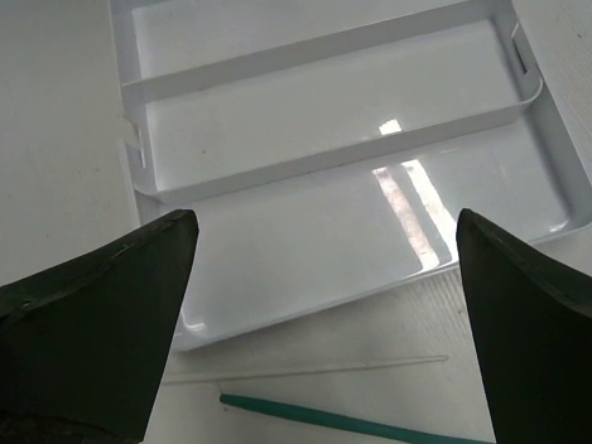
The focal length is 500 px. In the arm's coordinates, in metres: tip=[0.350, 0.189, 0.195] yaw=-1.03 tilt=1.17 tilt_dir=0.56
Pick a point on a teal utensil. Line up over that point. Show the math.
Teal utensil: at (431, 442)
Where the gripper would land: (347, 270)
Error right in the picture ≈ 0.050 m
Error up in the picture ≈ -0.101 m
Picture right, in the arm's axes = (cos(yaw), sin(yaw)) = (cos(-1.03), sin(-1.03)) = (0.515, -0.857)
Picture up, in the arm's axes = (-sin(yaw), cos(yaw)) = (0.857, 0.515)
Move = error right × picture right + error up × picture up = 0.050 × (0.515, -0.857) + (-0.101) × (0.857, 0.515) = (-0.061, -0.095) m
Target = tip + move = (0.350, 0.189) + (-0.061, -0.095) = (0.289, 0.094) m
Distance to move = √((-0.061)² + (-0.095)²) = 0.113 m
Lined up before the move (within 0.02 m)? 0.113 ≥ 0.02, so no
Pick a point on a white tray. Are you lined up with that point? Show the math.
White tray: at (333, 88)
Where the gripper would land: (347, 270)
Error right in the picture ≈ -0.010 m
Error up in the picture ≈ 0.125 m
Picture right, in the arm's axes = (cos(yaw), sin(yaw)) = (cos(-1.03), sin(-1.03)) = (0.515, -0.857)
Picture up, in the arm's axes = (-sin(yaw), cos(yaw)) = (0.857, 0.515)
Move = error right × picture right + error up × picture up = -0.010 × (0.515, -0.857) + 0.125 × (0.857, 0.515) = (0.102, 0.073) m
Target = tip + move = (0.350, 0.189) + (0.102, 0.073) = (0.452, 0.262) m
Distance to move = √(0.102² + 0.073²) = 0.125 m
Lined up (within 0.02 m)? 0.125 ≥ 0.02, so no
